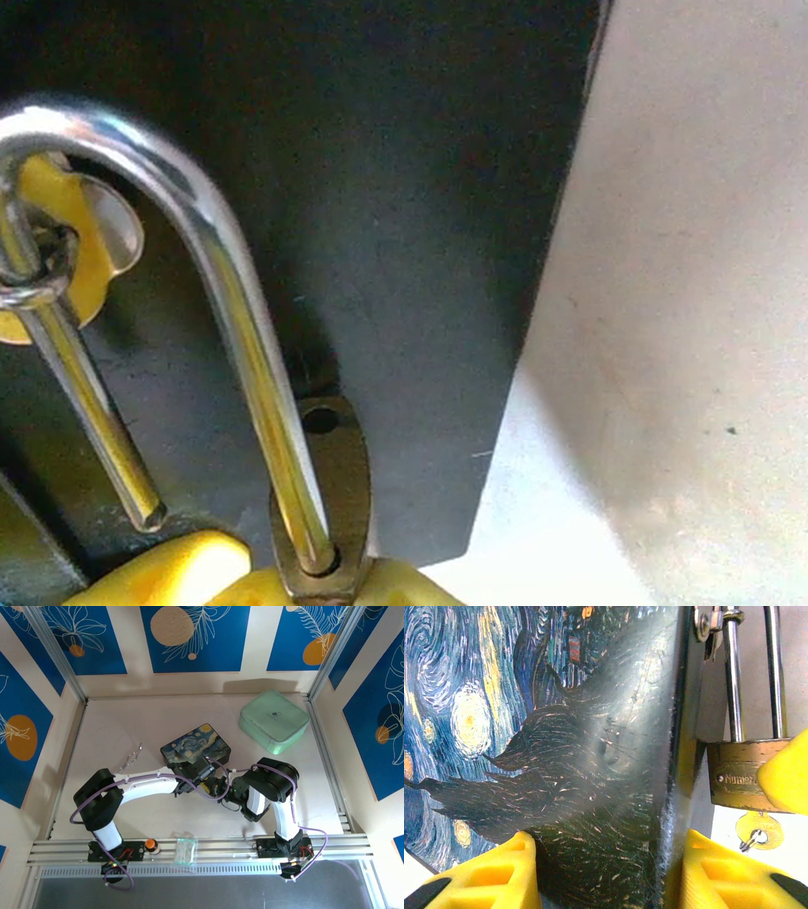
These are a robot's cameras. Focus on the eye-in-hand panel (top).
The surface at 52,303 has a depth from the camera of 7 centimeters.
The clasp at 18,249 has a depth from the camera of 6 centimeters.
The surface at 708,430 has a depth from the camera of 7 centimeters.
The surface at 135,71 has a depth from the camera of 6 centimeters.
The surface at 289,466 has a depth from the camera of 8 centimeters.
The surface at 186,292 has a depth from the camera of 8 centimeters.
